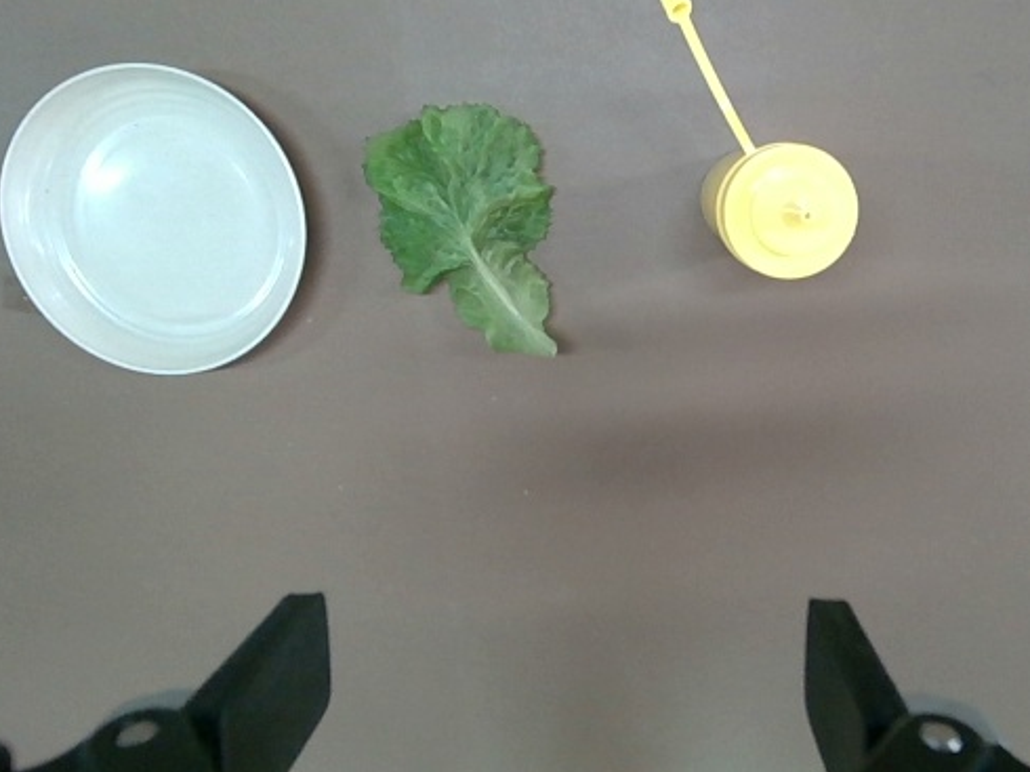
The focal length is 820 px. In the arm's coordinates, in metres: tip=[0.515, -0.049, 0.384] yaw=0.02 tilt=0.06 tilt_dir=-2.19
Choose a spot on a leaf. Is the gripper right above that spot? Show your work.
Leaf: at (459, 184)
Spot straight below the gripper: (626, 319)
Error right in the image ≈ -0.105 m
Error up in the image ≈ 0.091 m
Image right, in the arm's axes = (cos(yaw), sin(yaw)) = (cos(0.02), sin(0.02)) = (1.000, 0.020)
Image up, in the arm's axes = (-sin(yaw), cos(yaw)) = (-0.020, 1.000)
Move = error right · image right + error up · image up = -0.105 · (1.000, 0.020) + 0.091 · (-0.020, 1.000) = (-0.107, 0.089) m
New position = tip + move = (0.515, -0.049) + (-0.107, 0.089) = (0.408, 0.040) m
Distance to move = √((-0.107)² + 0.089²) = 0.139 m
Lined up (within 0.02 m)? 0.139 ≥ 0.02, so no
